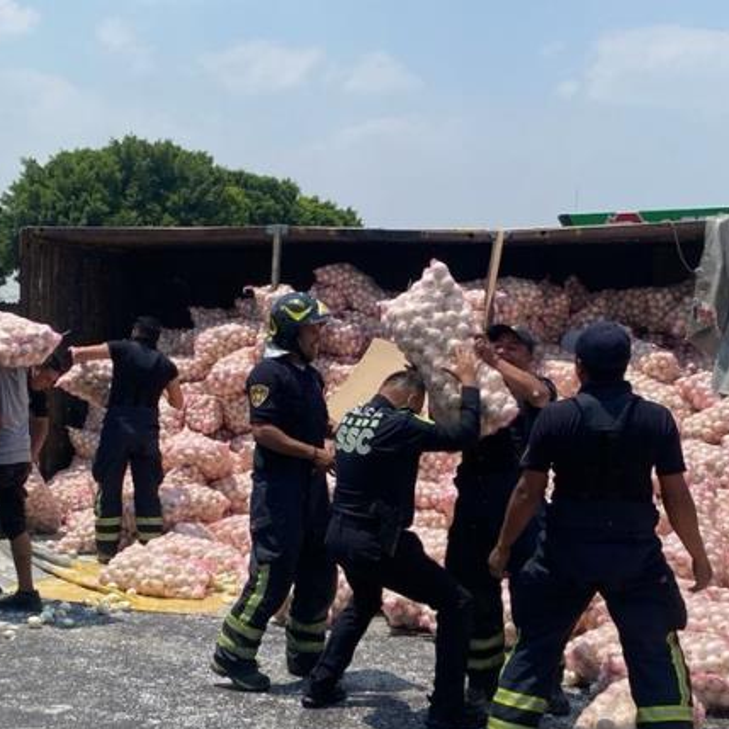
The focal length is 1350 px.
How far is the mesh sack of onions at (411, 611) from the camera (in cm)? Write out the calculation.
Edges: (380, 606), (434, 628)
Real size ≈ 34.4 cm
Size in the image = √((434 − 380)² + (628 − 606)²) = 58 px
Distance from the camera = focal length × real size ÷ size in the image = 1350 × 34.4 ÷ 58 = 800.7 cm
